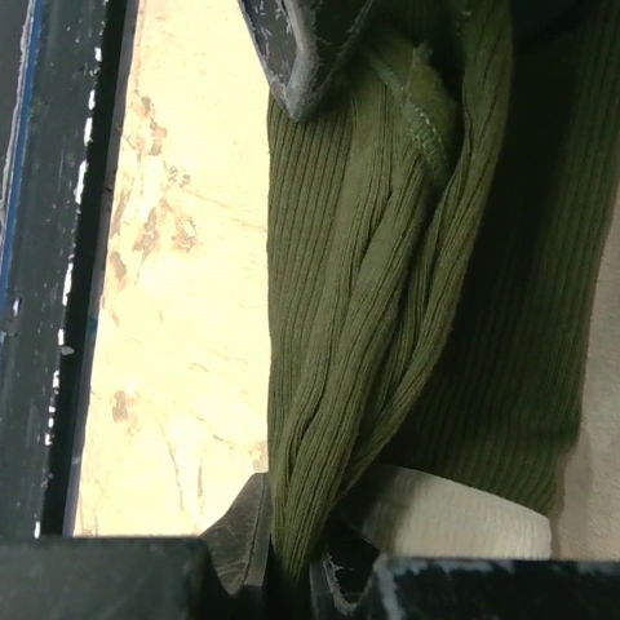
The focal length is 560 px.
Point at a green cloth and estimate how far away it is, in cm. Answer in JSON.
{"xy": [444, 180], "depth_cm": 9.7}
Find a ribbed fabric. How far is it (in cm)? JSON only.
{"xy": [421, 516], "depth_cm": 11.3}
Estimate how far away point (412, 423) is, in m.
0.12
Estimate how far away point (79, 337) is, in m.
0.25
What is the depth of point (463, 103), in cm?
9.5
